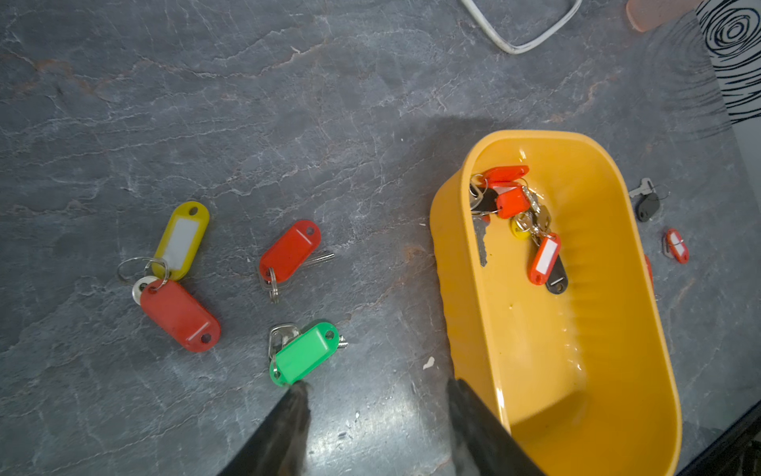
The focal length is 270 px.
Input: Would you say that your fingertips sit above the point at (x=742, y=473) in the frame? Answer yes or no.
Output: Yes.
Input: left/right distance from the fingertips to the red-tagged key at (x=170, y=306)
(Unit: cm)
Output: I'd say 12.2 cm left.
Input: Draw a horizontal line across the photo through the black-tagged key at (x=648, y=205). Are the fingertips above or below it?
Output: The fingertips appear below the black-tagged key at (x=648, y=205) in the photo.
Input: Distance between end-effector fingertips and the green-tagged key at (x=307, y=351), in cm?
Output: The gap is 9.9 cm.
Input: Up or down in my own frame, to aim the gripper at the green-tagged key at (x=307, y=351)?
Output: The gripper should go down.
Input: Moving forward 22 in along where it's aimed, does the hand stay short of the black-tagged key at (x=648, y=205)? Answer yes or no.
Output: No
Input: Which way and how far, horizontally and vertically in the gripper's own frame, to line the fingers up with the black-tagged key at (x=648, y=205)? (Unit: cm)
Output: Shift 34.0 cm right and 2.6 cm down.
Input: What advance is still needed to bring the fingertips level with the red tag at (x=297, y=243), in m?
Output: I'd say 0.105 m.
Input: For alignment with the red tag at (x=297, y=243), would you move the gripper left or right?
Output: Left.
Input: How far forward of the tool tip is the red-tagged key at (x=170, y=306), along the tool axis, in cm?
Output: Estimated 6.1 cm.
